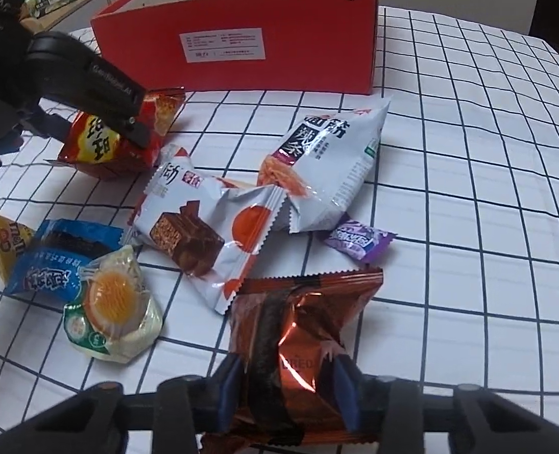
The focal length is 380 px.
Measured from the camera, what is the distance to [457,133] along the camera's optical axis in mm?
304

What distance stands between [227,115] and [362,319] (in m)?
0.228

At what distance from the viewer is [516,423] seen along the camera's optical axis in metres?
0.064

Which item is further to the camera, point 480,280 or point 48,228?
point 48,228

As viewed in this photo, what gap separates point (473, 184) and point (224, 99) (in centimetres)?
24.3

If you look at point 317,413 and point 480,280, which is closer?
point 317,413

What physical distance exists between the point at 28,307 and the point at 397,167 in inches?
11.66

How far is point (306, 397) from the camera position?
0.116 metres

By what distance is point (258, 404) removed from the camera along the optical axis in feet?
0.391

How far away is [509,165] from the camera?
0.277 metres

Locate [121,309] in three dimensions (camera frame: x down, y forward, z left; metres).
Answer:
(0.044, 0.193, 0.087)

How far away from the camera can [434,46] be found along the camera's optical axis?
42.3 cm

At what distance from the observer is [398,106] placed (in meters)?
0.332

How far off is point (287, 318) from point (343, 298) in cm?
2.7

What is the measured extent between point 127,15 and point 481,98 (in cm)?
36.0

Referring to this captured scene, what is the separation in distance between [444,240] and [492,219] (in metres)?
0.046

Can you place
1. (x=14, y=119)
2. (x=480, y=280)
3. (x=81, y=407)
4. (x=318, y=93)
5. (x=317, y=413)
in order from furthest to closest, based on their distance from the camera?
(x=318, y=93)
(x=480, y=280)
(x=14, y=119)
(x=317, y=413)
(x=81, y=407)

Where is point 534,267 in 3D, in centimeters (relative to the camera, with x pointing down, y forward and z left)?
(2.3, 21.4, -17.2)

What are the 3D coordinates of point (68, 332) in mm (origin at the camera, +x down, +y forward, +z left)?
(55, 183, 118)

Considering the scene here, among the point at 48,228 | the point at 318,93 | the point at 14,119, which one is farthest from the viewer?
the point at 318,93

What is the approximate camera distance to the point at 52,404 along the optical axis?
0.184 metres

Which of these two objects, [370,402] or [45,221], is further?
[45,221]

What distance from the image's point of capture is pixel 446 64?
390mm
